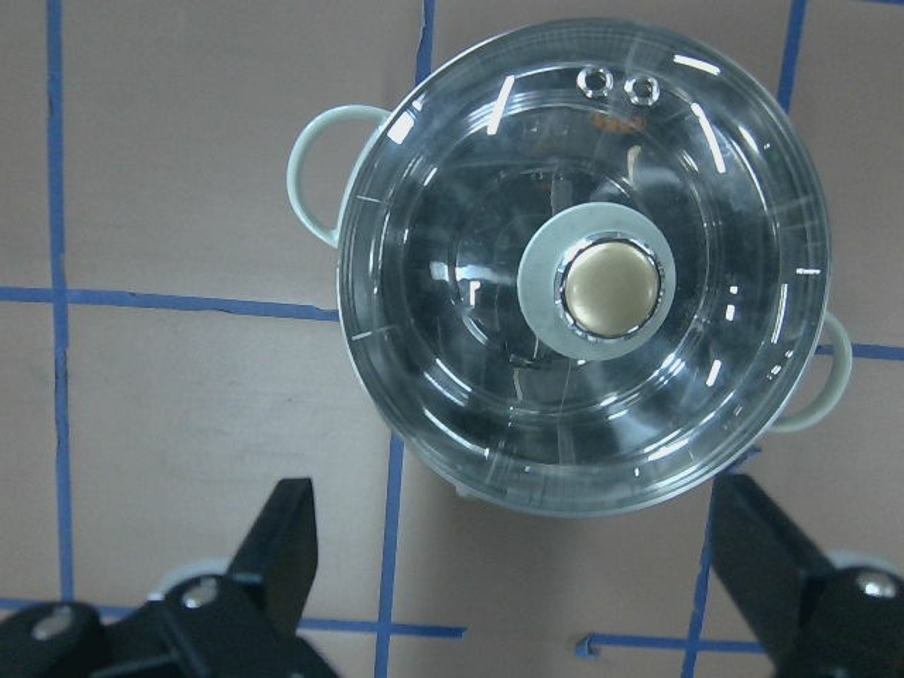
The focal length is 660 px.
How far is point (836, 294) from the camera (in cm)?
46.2
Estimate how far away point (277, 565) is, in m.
0.116
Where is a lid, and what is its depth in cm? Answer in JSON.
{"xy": [585, 243], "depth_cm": 26.4}
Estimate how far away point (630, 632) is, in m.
0.508
